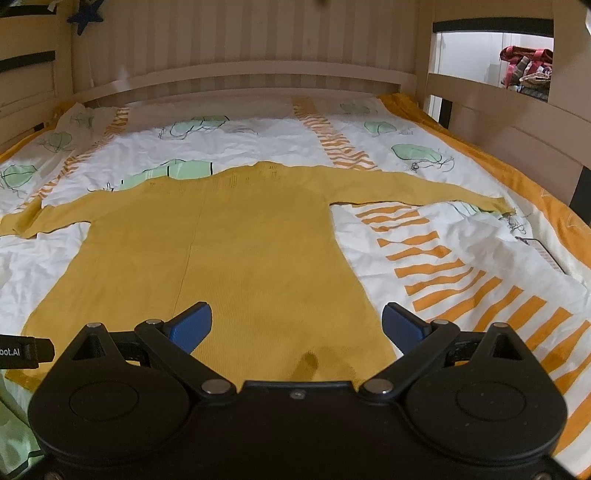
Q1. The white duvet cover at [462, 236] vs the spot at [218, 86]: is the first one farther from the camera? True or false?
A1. false

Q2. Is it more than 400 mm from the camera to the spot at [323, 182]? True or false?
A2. true

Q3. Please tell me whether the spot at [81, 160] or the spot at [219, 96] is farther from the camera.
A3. the spot at [219, 96]

